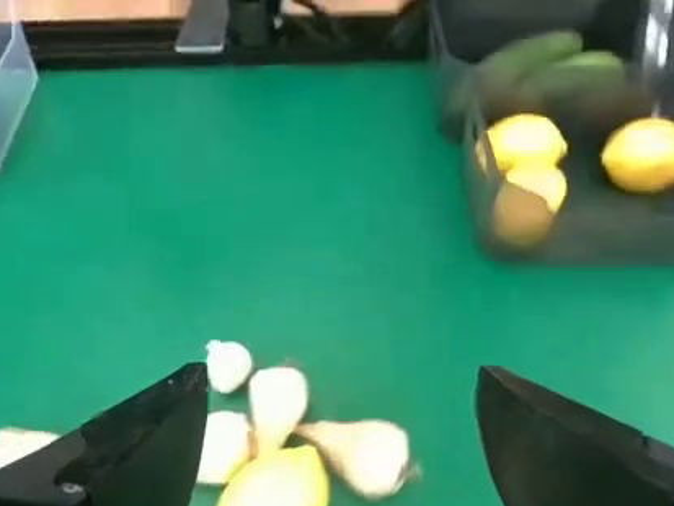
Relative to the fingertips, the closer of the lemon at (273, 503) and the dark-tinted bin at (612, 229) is the lemon.
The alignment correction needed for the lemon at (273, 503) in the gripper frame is 0.019 m left and 0.140 m down.
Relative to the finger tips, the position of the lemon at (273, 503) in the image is lower.
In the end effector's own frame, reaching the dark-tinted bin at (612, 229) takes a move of 0.216 m right, 0.024 m down and 0.267 m forward.
